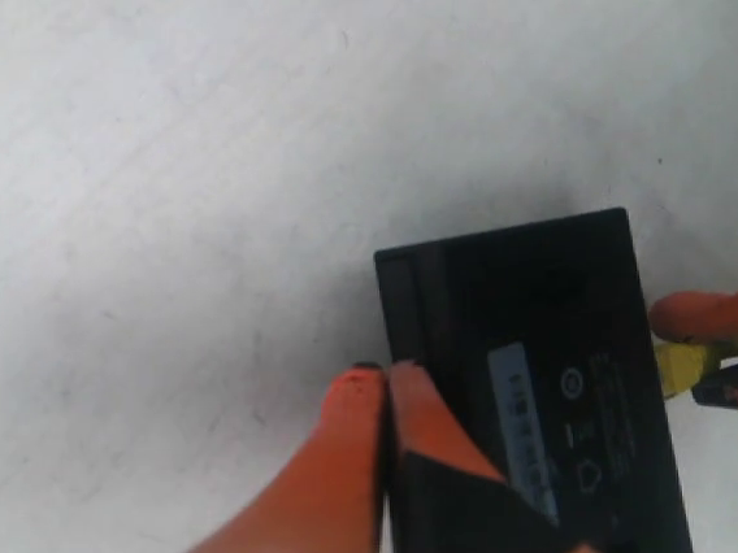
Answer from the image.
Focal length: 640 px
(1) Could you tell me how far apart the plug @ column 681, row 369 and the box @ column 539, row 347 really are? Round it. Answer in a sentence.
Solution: They're about 6cm apart.
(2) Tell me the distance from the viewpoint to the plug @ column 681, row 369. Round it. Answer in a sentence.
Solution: That's 16cm.
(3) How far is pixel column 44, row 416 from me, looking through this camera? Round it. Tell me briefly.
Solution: Approximately 13cm.
